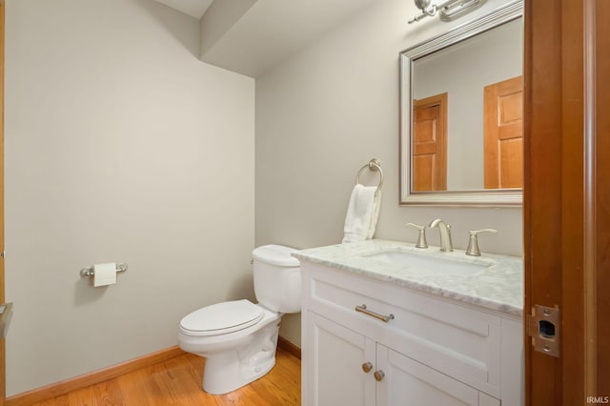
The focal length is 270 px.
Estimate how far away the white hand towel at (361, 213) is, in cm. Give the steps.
Endpoints: (367, 186), (357, 241)
Actual size ≈ 29.2 cm
Size in pixels = √((367 - 357)² + (241 - 186)²) = 56 px
Depth = focal length · actual size / size in pixels = 270 · 29.2 / 56 = 140.8 cm
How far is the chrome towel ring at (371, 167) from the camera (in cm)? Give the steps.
Endpoints: (376, 158), (376, 190)
Actual size ≈ 16.7 cm
Size in pixels = 190 - 158 = 32 px
Depth = focal length · actual size / size in pixels = 270 · 16.7 / 32 = 140.9 cm
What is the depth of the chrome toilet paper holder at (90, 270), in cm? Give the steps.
Endpoints: (79, 273), (127, 265)
Actual size ≈ 29.0 cm
Size in pixels = √((127 - 79)² + (273 - 265)²) = 49 px
Depth = focal length · actual size / size in pixels = 270 · 29.0 / 49 = 159.8 cm
